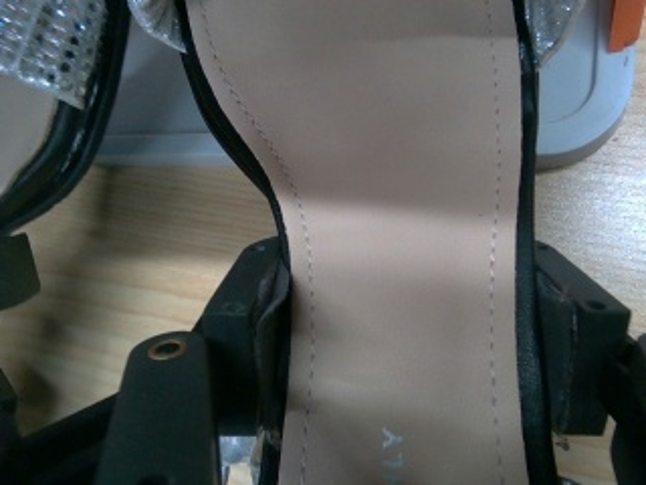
What's the length of the vector from the surface at [77, 338] to the surface at [513, 51]? Measure in centimetres. Digits only. 21.1
Would you say the surface at [513, 51] lies more than 10 cm from where the camera is? no
camera to the surface at [257, 37] distance pls
Measure in centimetres. Digits only. 8.7
Between the surface at [493, 85] and the surface at [89, 134], what's closest to the camera? surface at [493, 85]
Distance of the surface at [542, 352] from the lens? Measure in centimetres. Digits only. 7.6
Is the surface at [77, 338] farther from the camera than the surface at [382, 55], or is it the other way around? surface at [77, 338]
How far would I have to move to get from the surface at [493, 85] to the surface at [257, 37] in a straight line? Measure in centimetres. Digits only. 4.7
